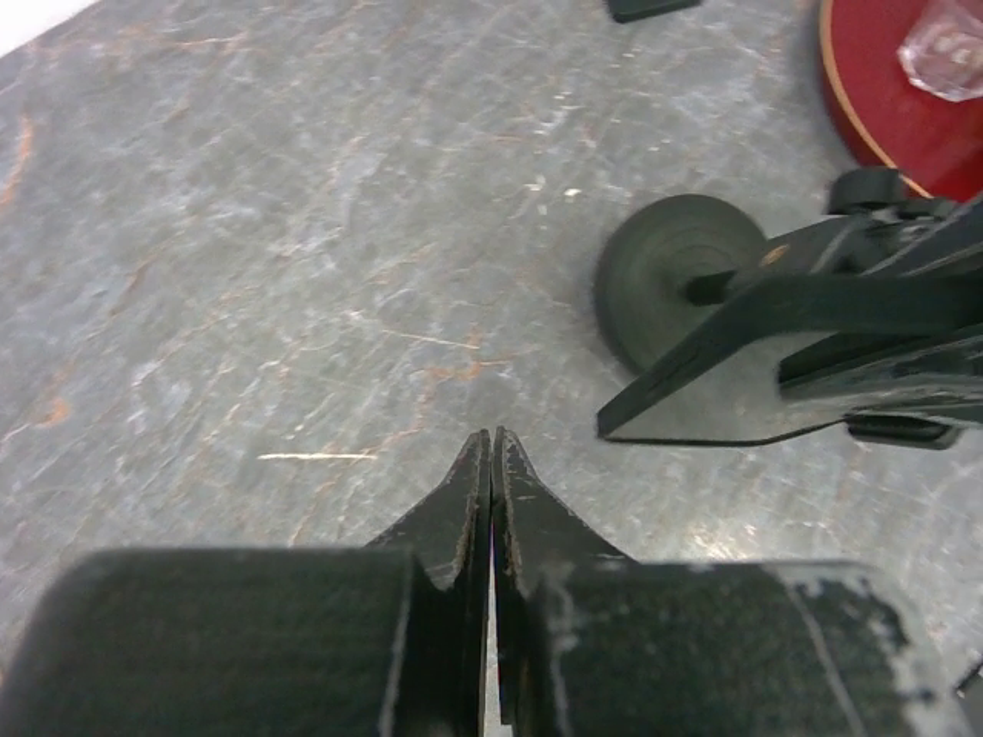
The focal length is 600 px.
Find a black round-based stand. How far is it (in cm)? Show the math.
Position in the image: (664, 264)
Edge pixels: (602, 333), (730, 205)
Apparent span = sqrt((730 - 602)^2 + (333 - 205)^2) = 181 px
Actual span: about 11.2 cm
Depth = focal length * actual span / apparent span = 600 * 11.2 / 181 = 37.1 cm
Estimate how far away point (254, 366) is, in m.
0.370
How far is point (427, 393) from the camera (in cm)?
36.3
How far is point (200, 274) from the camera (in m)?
0.388
